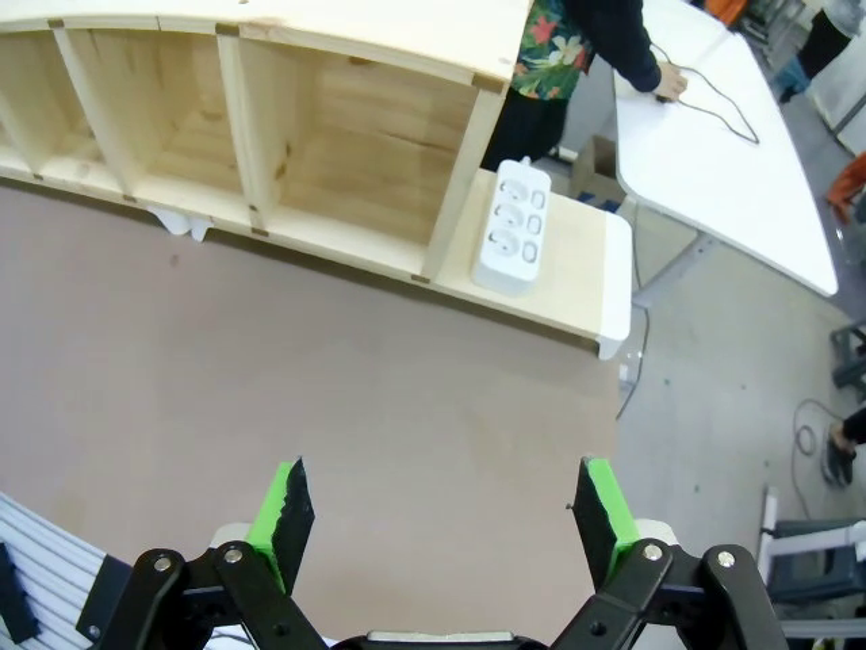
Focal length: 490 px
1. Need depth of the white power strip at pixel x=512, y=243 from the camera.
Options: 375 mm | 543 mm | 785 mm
543 mm
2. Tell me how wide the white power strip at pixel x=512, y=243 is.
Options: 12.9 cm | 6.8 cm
6.8 cm
